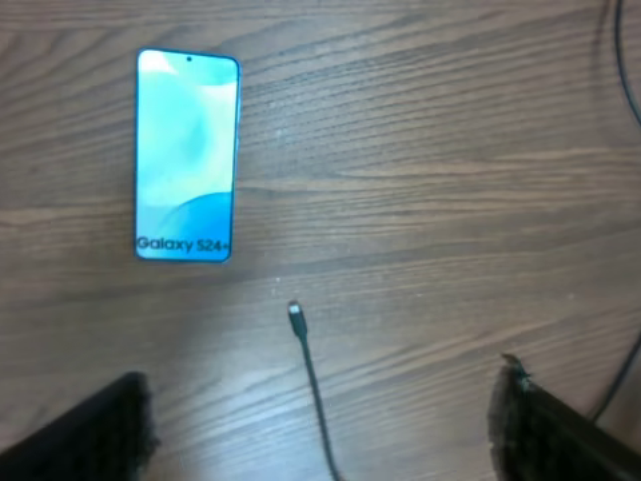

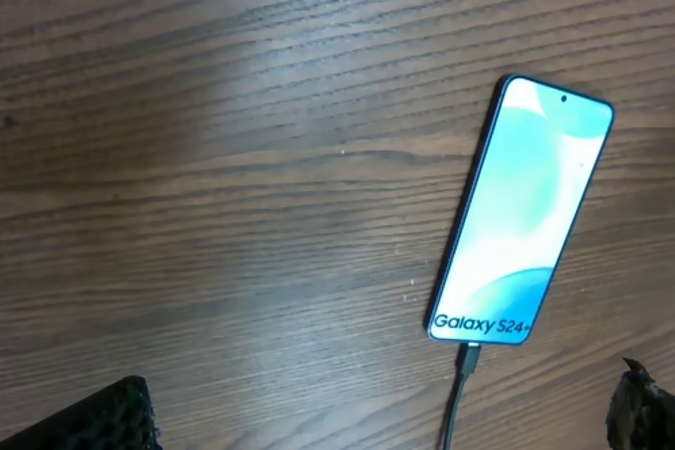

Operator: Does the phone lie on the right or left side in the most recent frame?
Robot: right
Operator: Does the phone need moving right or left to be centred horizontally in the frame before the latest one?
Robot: right
